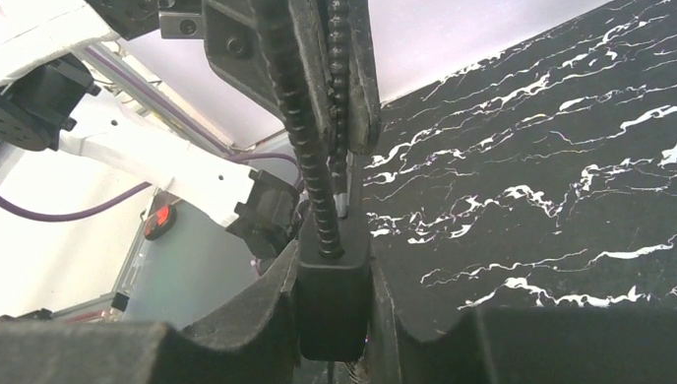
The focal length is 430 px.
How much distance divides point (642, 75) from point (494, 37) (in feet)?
0.786

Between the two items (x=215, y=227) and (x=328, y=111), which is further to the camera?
(x=215, y=227)

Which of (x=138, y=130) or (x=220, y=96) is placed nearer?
(x=138, y=130)

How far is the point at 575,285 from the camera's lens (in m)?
0.376

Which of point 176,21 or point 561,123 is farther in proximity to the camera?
point 561,123

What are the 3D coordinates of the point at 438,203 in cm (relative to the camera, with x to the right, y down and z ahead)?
(12.2, 1.4, 51.8)

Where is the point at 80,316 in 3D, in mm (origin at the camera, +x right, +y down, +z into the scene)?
(-533, 257, 878)

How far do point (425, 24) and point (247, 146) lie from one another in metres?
0.439

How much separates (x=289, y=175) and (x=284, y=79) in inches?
26.90

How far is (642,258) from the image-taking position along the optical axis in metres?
0.355

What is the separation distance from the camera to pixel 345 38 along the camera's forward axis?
0.361 ft

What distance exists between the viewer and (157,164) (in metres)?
0.449

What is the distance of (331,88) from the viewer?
0.111m

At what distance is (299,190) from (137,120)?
0.939ft

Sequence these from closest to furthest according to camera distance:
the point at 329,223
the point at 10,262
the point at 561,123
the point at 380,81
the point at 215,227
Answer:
1. the point at 329,223
2. the point at 561,123
3. the point at 380,81
4. the point at 215,227
5. the point at 10,262

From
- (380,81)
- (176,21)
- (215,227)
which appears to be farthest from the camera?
(215,227)

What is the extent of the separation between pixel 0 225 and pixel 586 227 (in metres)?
2.183

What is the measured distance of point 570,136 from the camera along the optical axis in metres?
0.462

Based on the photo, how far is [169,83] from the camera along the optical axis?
0.787 metres

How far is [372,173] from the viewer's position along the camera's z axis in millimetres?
621

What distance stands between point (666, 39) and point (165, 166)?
22.01 inches

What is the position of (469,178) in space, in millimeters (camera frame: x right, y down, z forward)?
(158, -16, 511)

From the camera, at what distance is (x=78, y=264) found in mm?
1106
